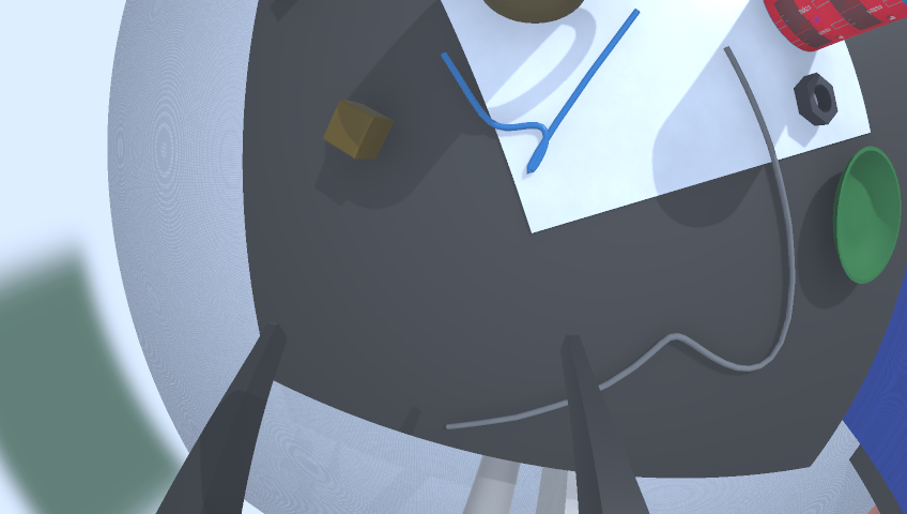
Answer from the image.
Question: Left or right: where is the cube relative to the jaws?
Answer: left

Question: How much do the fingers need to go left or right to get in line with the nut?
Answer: 25.1 centimetres to the right

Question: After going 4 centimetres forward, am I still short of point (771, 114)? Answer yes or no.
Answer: yes

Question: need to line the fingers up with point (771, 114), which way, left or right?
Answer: right

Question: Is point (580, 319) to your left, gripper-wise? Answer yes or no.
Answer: no

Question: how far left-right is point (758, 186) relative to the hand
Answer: 21.8 centimetres to the right

